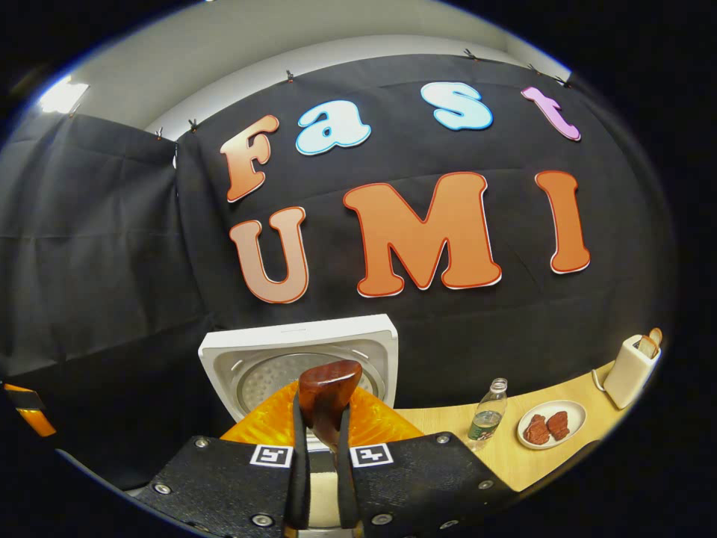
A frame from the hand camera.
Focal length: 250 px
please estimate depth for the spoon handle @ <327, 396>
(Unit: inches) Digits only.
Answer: 3.8
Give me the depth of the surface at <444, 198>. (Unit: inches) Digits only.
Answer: 20.3
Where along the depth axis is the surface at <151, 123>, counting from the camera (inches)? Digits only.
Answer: 29.1
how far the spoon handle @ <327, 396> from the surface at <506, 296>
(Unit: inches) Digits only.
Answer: 21.4
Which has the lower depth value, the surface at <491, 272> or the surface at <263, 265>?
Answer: surface at <491, 272>
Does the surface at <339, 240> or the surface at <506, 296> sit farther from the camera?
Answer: surface at <339, 240>
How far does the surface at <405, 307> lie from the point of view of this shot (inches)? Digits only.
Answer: 22.3
